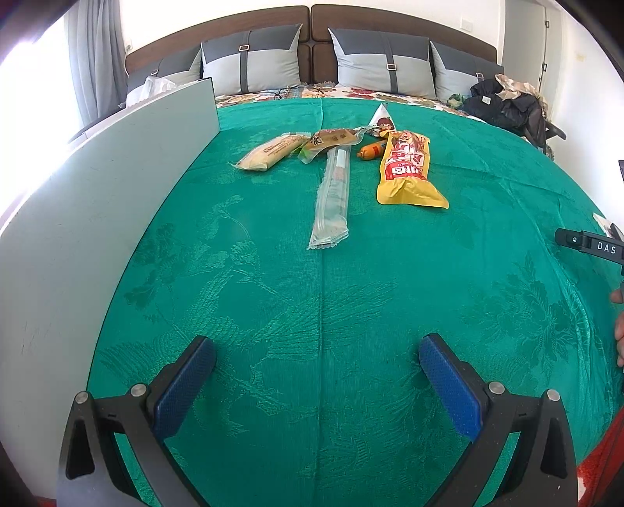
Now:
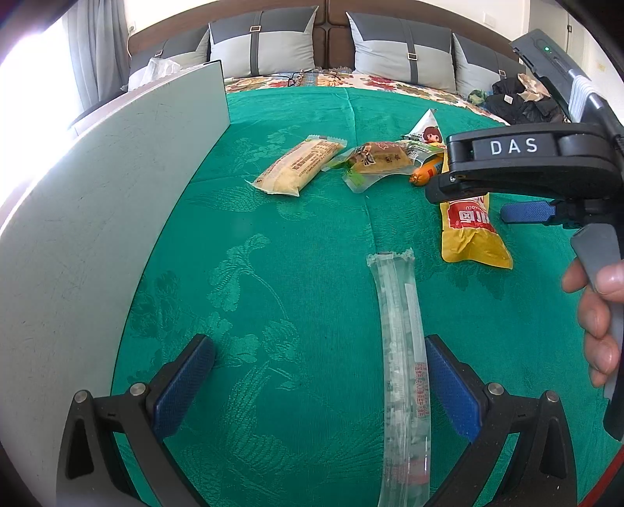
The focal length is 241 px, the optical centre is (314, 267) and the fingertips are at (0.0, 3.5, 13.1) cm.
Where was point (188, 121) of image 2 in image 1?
[185, 124]
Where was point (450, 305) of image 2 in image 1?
[382, 230]
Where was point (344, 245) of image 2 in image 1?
[298, 196]
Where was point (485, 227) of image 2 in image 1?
[415, 176]
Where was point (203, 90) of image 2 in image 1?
[197, 101]
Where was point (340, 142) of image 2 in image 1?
[305, 135]
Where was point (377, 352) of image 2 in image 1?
[316, 256]
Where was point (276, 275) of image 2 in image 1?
[246, 217]
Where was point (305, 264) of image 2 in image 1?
[268, 209]
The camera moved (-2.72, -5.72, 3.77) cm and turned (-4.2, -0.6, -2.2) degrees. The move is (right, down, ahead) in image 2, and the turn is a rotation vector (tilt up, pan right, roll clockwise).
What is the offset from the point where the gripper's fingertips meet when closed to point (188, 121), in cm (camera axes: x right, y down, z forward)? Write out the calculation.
Match in image 1: (185, 124)
Lens distortion: too large to triangulate
Depth ≈ 17.1 cm
Right of the camera ≈ -11.8 cm
Down from the camera ≈ -13.6 cm
From the fingertips = (right, down, depth) - fingertips = (-11.8, -13.6, 17.1) - (0.0, 3.5, 13.1) = (-11.8, -17.1, 4.0) cm
Is that point where the fingertips would close? no
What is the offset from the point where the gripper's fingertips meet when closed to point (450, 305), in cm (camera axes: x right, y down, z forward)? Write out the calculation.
Match in image 1: (382, 230)
Lens distortion: too large to triangulate
Depth ≈ 11.9 cm
Right of the camera ≈ 7.6 cm
Down from the camera ≈ 2.2 cm
From the fingertips = (right, down, depth) - fingertips = (7.6, 2.2, 11.9) - (0.0, 3.5, 13.1) = (7.6, -1.3, -1.2) cm
Is that point where the fingertips would close? no
